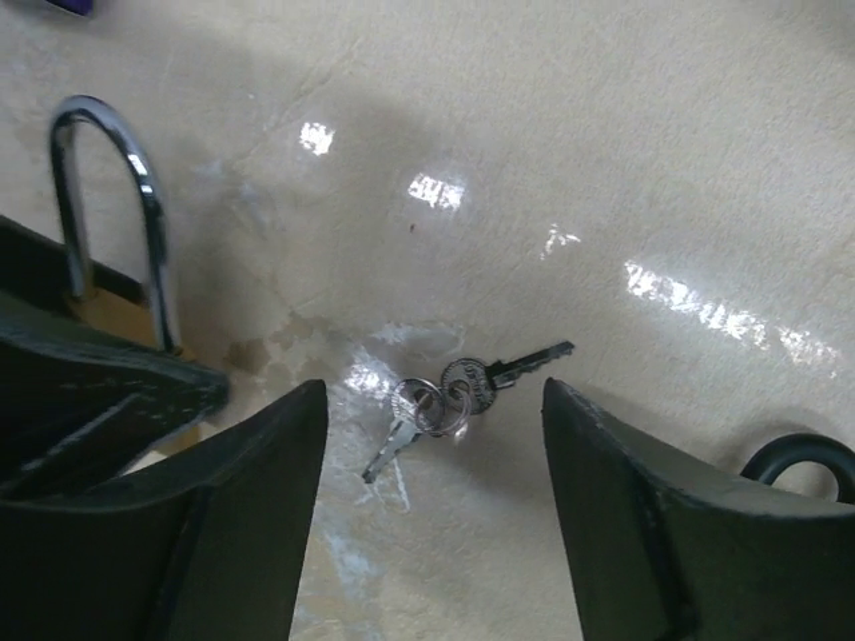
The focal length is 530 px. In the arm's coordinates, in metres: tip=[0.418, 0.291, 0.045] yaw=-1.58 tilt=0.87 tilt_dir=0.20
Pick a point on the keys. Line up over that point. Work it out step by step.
Keys: at (448, 390)
Where the gripper would land: (453, 380)
Error right in the picture ~ -0.002 m
Error up in the picture ~ -0.004 m
Picture right, in the arm's axes = (cos(yaw), sin(yaw)) = (cos(-1.58), sin(-1.58)) = (-0.009, -1.000)
Picture up, in the arm's axes = (-sin(yaw), cos(yaw)) = (1.000, -0.009)
Move = error right * picture right + error up * picture up = -0.002 * (-0.009, -1.000) + (-0.004) * (1.000, -0.009) = (-0.004, 0.002) m
New position = tip + move = (0.418, 0.291) + (-0.004, 0.002) = (0.414, 0.293) m
Length of the move = sqrt((-0.004)**2 + 0.002**2) = 0.004 m
Already lined up (within 0.02 m)? 0.004 < 0.02, so yes
